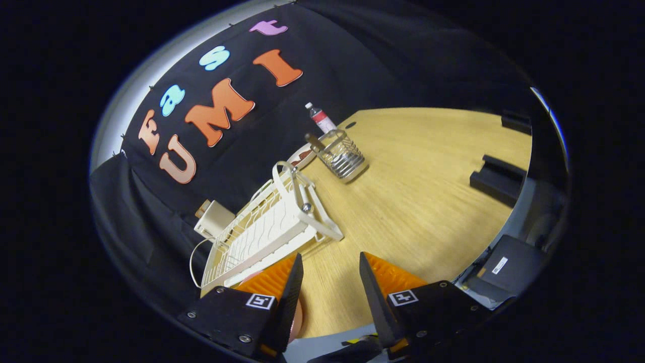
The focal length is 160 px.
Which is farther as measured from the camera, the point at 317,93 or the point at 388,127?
the point at 317,93

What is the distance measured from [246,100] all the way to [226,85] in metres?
0.169

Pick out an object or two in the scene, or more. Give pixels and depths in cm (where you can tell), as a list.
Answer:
- wire basket (346, 157)
- pale dish (302, 155)
- pink plate (298, 318)
- wooden table (418, 201): 18.0 cm
- white dish rack (267, 232): 37.0 cm
- small bottle (320, 118): 59.3 cm

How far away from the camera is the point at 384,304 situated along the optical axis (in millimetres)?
63

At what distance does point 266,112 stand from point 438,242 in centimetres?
84.7

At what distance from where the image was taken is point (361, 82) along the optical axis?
2.239 feet

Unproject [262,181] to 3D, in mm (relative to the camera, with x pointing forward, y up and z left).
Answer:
(860, 39, 356)

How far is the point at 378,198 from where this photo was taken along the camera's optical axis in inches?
9.33

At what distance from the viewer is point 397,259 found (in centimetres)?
14.0

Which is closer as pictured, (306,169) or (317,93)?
(306,169)

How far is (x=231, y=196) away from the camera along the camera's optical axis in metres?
0.863

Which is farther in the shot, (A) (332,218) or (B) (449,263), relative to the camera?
(A) (332,218)

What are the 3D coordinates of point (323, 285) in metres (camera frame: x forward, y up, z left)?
(0.166, -0.134, 0.005)

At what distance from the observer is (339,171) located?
30.8 centimetres

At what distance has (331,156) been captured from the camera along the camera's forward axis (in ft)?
0.950

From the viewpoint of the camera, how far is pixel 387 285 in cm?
8.4

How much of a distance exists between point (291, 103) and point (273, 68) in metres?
0.256

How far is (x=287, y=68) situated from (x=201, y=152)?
683mm
